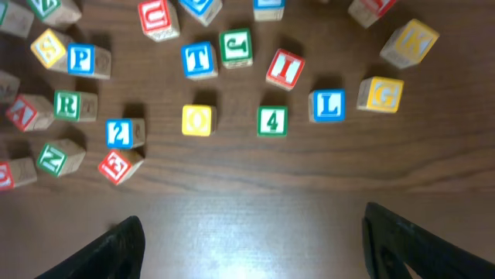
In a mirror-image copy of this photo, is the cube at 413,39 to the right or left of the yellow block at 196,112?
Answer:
left
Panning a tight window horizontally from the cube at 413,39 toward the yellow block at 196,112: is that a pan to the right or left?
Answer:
left
